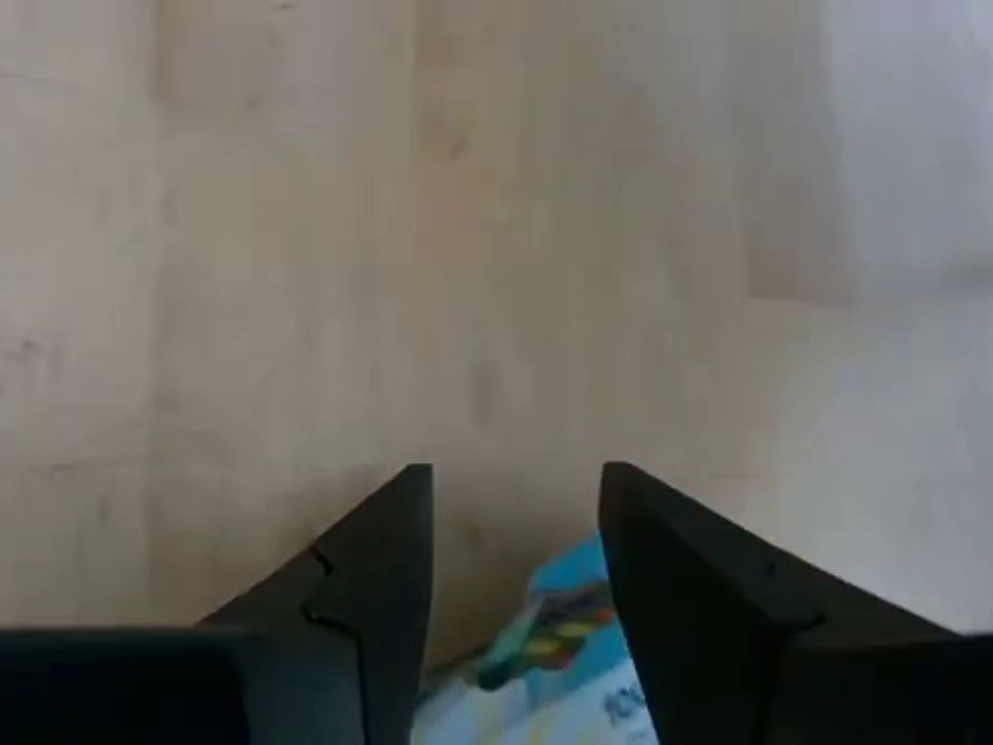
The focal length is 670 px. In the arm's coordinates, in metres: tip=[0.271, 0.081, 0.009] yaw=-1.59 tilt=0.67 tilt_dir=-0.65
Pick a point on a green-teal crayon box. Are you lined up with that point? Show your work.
Green-teal crayon box: at (555, 634)
Going straight down, the gripper lands at: (466, 489)
Error right in the image: about 0.008 m
Error up in the image: about -0.024 m
Image right, in the arm's axes = (cos(yaw), sin(yaw)) = (cos(-1.59), sin(-1.59)) = (-0.019, -1.000)
Image up, in the arm's axes = (-sin(yaw), cos(yaw)) = (1.000, -0.019)
Move = error right * image right + error up * image up = 0.008 * (-0.019, -1.000) + (-0.024) * (1.000, -0.019) = (-0.024, -0.008) m
Goal = tip + move = (0.271, 0.081) + (-0.024, -0.008) = (0.247, 0.073) m
Length of the move = sqrt((-0.024)^2 + (-0.008)^2) = 0.025 m
Lined up (within 0.02 m)? 0.025 >= 0.02, so no
